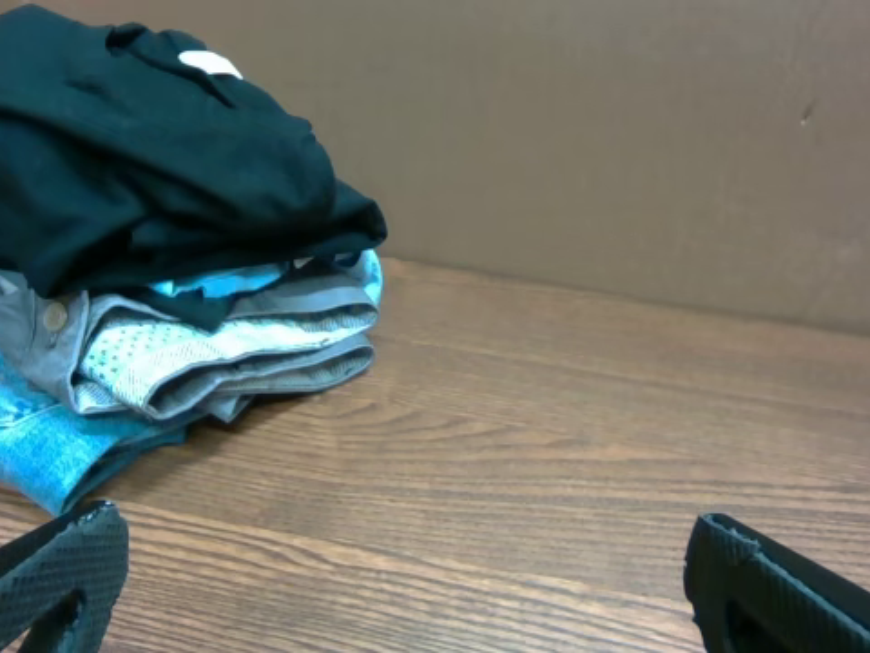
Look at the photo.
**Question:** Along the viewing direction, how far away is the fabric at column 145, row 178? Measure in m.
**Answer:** 0.274 m.

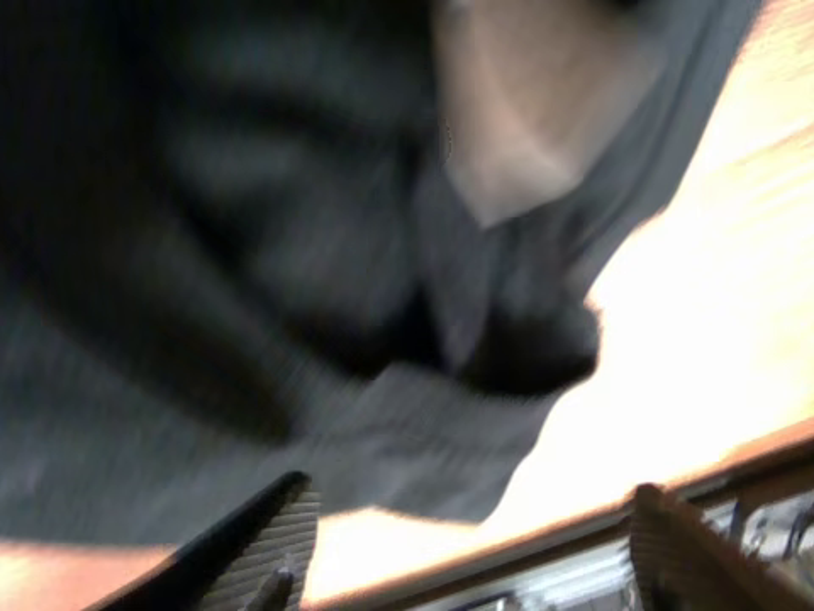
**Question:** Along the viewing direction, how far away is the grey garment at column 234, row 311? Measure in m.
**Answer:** 0.160 m.

